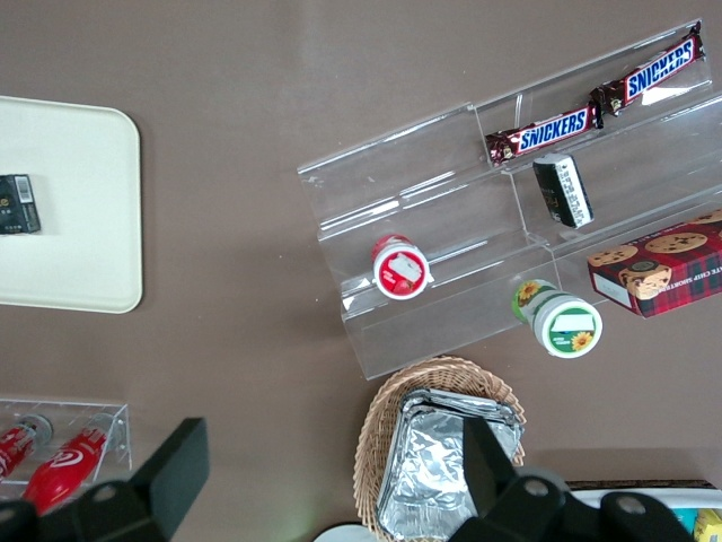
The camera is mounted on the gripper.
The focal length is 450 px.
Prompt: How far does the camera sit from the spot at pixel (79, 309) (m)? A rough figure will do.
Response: 0.60 meters or so.

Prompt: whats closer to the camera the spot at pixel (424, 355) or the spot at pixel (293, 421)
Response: It looks like the spot at pixel (424, 355) is nearer.

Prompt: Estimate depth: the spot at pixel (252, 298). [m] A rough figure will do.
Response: About 0.60 meters.

